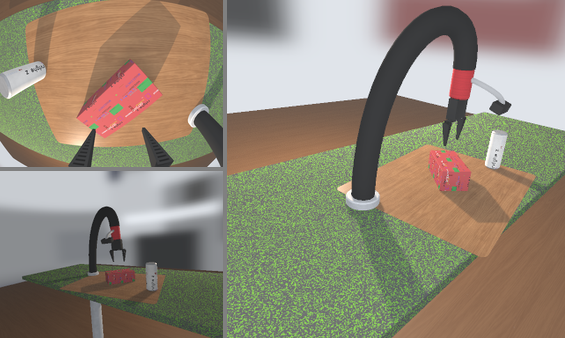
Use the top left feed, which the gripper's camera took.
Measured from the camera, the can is 6.3 inches away.
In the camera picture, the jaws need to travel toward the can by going up.
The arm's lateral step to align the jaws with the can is 7.6 inches to the left.
